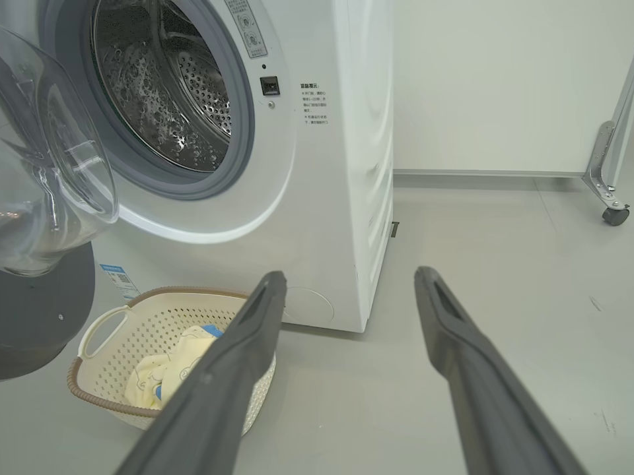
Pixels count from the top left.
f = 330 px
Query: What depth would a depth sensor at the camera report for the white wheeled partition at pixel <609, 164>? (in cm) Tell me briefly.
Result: Around 89.4 cm.
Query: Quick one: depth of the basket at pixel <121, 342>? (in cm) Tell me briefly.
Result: 60.5 cm or so.
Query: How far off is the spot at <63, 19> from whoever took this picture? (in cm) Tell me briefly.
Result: It's about 45.1 cm away.
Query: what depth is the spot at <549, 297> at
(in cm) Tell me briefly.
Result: Around 65.6 cm.
